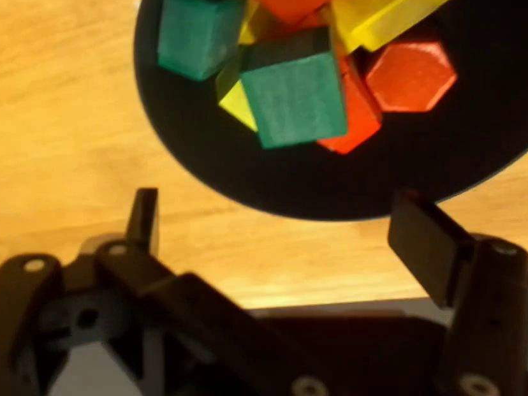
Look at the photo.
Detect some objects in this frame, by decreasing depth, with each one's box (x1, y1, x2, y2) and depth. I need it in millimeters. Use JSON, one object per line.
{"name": "red wooden block", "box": [318, 57, 382, 154], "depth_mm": 203}
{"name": "red wooden block", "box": [265, 13, 328, 40], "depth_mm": 201}
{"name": "red wooden block", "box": [365, 38, 457, 112], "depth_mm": 201}
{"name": "green wooden block", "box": [240, 27, 348, 148], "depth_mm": 180}

